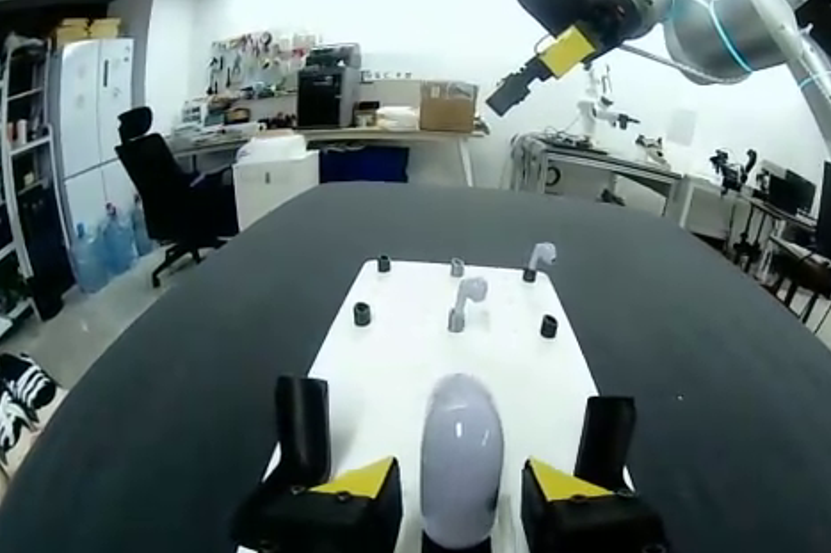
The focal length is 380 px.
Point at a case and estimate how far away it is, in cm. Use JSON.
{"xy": [463, 443], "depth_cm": 9.8}
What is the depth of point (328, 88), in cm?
209.7
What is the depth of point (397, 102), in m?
2.483
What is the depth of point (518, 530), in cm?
12.7
